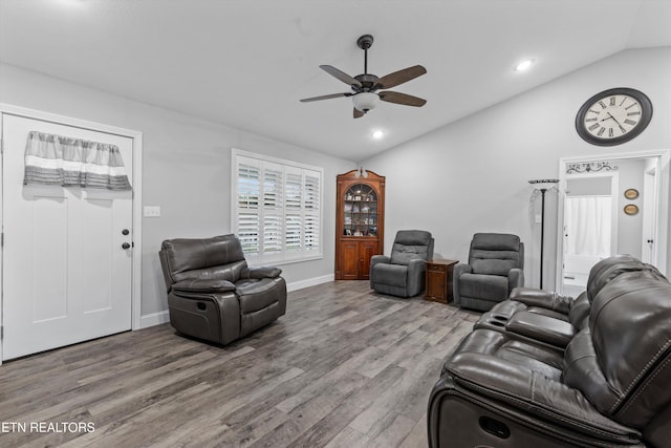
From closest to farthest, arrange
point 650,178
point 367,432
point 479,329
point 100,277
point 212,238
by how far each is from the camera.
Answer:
1. point 367,432
2. point 479,329
3. point 100,277
4. point 212,238
5. point 650,178

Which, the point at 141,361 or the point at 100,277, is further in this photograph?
the point at 100,277

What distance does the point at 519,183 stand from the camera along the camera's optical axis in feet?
16.1

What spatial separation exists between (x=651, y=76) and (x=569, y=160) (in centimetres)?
135

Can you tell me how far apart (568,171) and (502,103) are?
5.81ft

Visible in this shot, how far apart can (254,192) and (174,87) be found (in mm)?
1774

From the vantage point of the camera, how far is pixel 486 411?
1.19 metres

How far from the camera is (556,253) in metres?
4.66

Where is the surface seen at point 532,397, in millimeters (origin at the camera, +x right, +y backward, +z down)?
(710, -1104, 624)

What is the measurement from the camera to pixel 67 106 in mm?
2918

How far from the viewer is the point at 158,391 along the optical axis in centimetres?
220

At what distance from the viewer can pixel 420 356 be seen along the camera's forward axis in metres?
2.82

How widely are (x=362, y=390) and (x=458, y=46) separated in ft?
11.8

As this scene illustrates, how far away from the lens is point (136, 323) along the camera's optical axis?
11.2 feet

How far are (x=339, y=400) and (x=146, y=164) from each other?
3.17 metres

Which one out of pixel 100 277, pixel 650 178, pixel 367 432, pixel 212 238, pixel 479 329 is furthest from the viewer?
pixel 650 178

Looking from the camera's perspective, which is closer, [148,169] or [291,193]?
[148,169]

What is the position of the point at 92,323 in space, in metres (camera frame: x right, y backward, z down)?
(-2.47, -3.12, 1.01)

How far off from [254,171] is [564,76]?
486cm

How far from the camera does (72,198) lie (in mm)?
2969

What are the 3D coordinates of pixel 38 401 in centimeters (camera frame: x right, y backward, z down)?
(-203, -209, 121)

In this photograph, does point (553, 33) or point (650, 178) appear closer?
point (553, 33)

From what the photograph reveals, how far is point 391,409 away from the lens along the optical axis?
204 centimetres
